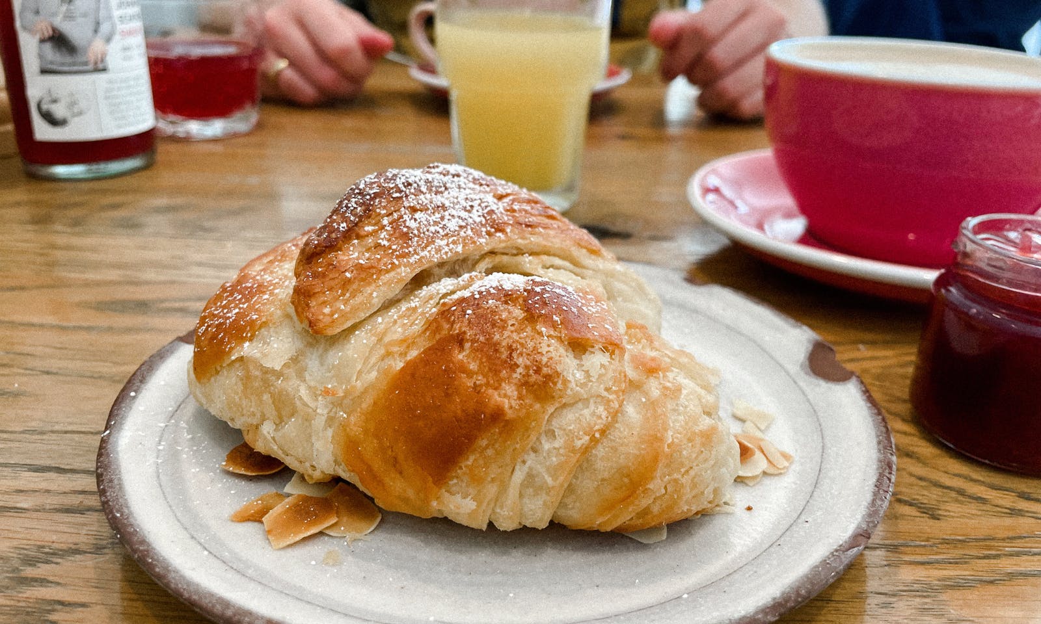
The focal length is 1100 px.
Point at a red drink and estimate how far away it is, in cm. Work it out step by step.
Location: (203, 77)
Opposite edges: (152, 75), (258, 80)
Span in the image = √((258 - 152)² + (80 - 75)²) = 106 px
Physical span ≈ 6.0 cm
Distance from the camera = focal length · physical span / span in the image = 1100 · 6.0 / 106 = 62.3 cm
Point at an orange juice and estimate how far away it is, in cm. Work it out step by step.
Location: (520, 91)
Opposite edges: (500, 10), (552, 203)
Span in the image = √((552 - 500)² + (203 - 10)²) = 200 px
Physical span ≈ 9.7 cm
Distance from the camera = focal length · physical span / span in the image = 1100 · 9.7 / 200 = 53.4 cm
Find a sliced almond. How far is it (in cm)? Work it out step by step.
Location: (298, 519)
Opposite edges: (265, 530), (336, 504)
Span in the image = √((336 - 265)² + (530 - 504)²) = 76 px
Physical span ≈ 2.0 cm
Distance from the camera = focal length · physical span / span in the image = 1100 · 2.0 / 76 = 28.9 cm
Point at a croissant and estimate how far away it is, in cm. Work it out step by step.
Location: (463, 364)
Opposite edges: (218, 294), (734, 443)
Span in the image = √((734 - 218)² + (443 - 294)²) = 537 px
Physical span ≈ 14.7 cm
Distance from the camera = focal length · physical span / span in the image = 1100 · 14.7 / 537 = 30.1 cm
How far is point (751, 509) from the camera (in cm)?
30.2
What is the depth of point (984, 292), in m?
0.34
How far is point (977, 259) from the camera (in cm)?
33.6
